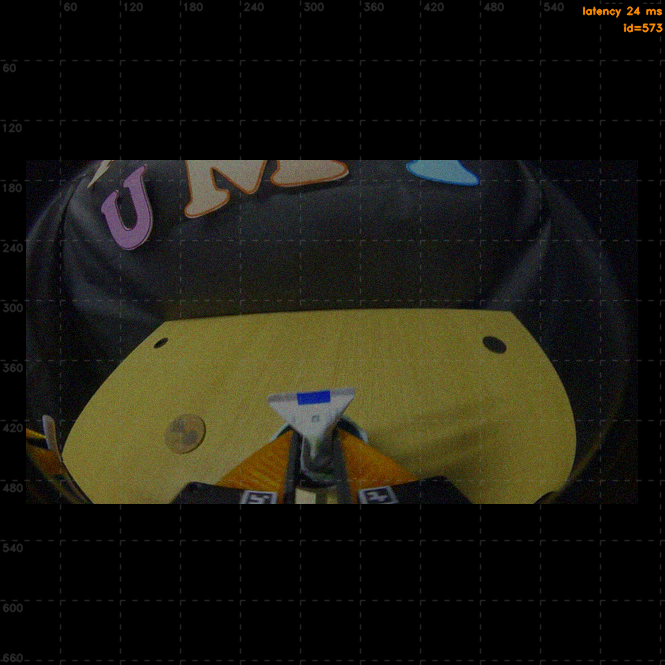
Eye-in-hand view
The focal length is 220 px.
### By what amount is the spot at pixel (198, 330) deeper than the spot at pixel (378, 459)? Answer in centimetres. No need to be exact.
43 cm

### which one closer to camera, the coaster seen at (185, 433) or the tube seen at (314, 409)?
the tube

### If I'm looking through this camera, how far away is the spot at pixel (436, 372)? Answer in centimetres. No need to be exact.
30 cm

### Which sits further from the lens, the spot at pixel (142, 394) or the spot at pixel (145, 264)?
the spot at pixel (145, 264)

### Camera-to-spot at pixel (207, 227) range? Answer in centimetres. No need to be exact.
37 cm

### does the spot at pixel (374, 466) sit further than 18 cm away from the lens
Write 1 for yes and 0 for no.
0

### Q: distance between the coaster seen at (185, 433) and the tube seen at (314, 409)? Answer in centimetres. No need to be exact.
28 cm

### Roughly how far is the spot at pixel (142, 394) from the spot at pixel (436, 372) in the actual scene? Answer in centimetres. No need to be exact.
59 cm

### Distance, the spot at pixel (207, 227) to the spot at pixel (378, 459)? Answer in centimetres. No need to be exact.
56 cm

